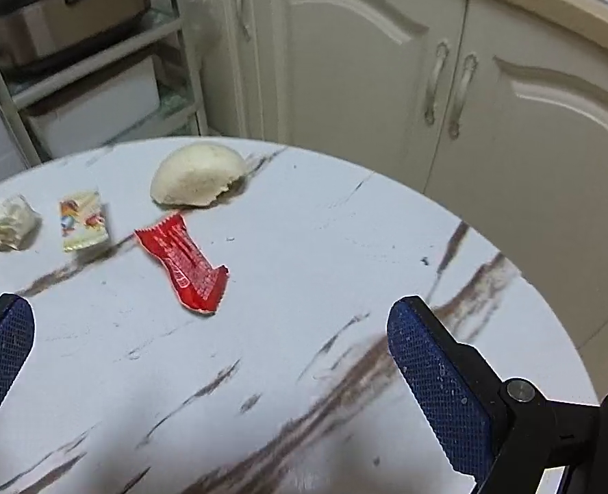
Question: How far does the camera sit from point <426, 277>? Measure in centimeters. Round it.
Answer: It's about 26 centimeters away.

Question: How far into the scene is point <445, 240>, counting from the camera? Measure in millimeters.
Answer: 276 millimeters.

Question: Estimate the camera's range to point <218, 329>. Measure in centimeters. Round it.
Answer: Roughly 23 centimeters.

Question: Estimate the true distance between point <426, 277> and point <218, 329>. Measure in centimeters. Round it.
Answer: Roughly 13 centimeters in a straight line.

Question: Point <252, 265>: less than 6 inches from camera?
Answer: no

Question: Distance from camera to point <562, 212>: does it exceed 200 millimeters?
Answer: yes

